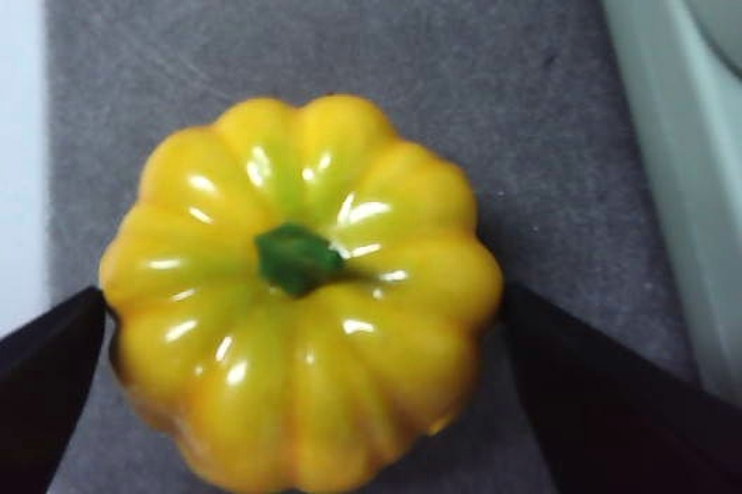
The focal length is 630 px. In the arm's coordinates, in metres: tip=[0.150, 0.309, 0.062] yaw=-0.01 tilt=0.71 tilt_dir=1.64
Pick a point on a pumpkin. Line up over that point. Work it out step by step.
Pumpkin: pixel (300, 285)
Going straight down, the gripper lands at: (308, 307)
Error right in the image ≈ 0.000 m
Error up in the image ≈ 0.001 m
Image right, in the arm's axes = (cos(yaw), sin(yaw)) = (cos(-0.01), sin(-0.01)) = (1.000, -0.010)
Image up, in the arm's axes = (-sin(yaw), cos(yaw)) = (0.010, 1.000)
Move = error right × image right + error up × image up = 0.000 × (1.000, -0.010) + 0.001 × (0.010, 1.000) = (0.000, 0.001) m
Goal = tip + move = (0.150, 0.309) + (0.000, 0.001) = (0.150, 0.310) m
Distance to move = √(0.000² + 0.001²) = 0.001 m
Already lined up (within 0.02 m)? 0.001 < 0.02, so yes
